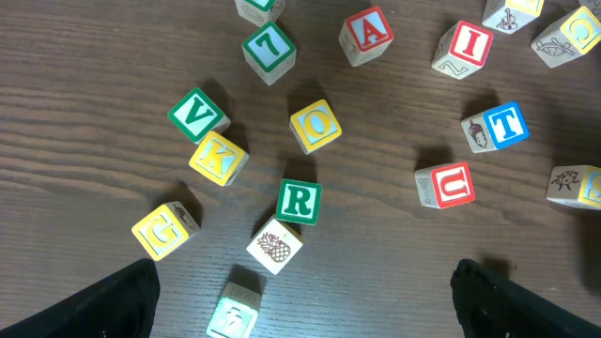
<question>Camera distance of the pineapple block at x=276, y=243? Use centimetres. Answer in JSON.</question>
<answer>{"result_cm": 21.8}</answer>
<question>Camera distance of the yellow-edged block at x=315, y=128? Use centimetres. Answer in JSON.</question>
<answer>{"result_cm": 22.4}</answer>
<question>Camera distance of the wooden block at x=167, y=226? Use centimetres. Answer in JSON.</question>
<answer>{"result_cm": 21.4}</answer>
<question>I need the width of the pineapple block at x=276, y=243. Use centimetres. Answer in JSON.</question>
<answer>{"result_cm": 3.0}</answer>
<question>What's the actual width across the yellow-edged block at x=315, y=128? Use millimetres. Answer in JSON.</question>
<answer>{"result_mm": 33}</answer>
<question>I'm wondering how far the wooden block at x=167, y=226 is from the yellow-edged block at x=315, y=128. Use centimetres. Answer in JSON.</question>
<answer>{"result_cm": 12.7}</answer>
